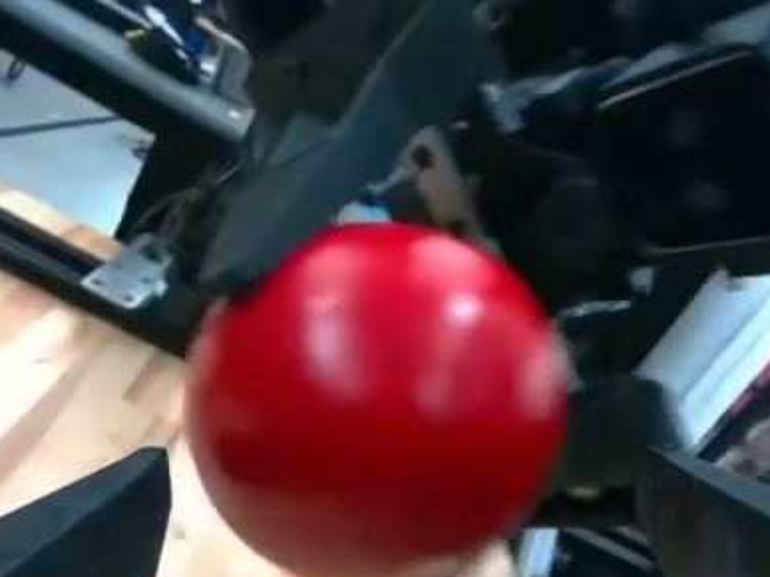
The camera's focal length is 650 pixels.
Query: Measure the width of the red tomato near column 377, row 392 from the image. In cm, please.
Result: 6.5 centimeters
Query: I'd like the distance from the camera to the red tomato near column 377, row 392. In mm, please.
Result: 93 millimeters
